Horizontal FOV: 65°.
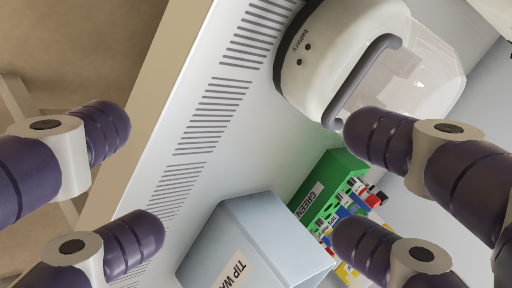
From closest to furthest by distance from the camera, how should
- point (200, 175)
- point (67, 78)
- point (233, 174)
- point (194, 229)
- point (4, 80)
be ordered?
point (200, 175) → point (233, 174) → point (194, 229) → point (4, 80) → point (67, 78)

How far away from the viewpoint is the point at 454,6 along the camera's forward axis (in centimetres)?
55.8

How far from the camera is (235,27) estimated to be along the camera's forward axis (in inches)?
12.46

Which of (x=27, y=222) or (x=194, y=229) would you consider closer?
(x=194, y=229)

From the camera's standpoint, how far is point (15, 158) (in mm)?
127

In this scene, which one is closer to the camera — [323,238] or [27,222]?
[323,238]

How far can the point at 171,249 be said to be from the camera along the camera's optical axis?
1.662 feet

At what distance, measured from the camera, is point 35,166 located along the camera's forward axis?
132 mm

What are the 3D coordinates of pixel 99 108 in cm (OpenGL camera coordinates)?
(-6.7, 1.5, -17.3)

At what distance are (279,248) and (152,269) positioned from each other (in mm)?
166

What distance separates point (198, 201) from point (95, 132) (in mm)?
314

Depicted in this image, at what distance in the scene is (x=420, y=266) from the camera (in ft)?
0.560

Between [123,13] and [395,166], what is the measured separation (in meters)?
1.130

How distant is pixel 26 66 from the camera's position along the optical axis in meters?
1.064

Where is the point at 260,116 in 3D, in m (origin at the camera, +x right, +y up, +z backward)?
(0.005, 0.029, -0.429)

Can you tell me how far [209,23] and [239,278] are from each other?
1.012 ft

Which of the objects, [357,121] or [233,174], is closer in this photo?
[357,121]

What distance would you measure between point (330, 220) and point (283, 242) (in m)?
0.340

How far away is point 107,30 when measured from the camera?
114.3cm

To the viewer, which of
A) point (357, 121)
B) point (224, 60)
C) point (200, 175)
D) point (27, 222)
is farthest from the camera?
point (27, 222)

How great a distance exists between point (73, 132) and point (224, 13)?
18.5 cm

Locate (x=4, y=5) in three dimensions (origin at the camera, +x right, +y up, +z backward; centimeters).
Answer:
(-58.2, 32.1, -93.4)

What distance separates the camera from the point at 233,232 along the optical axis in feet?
1.584
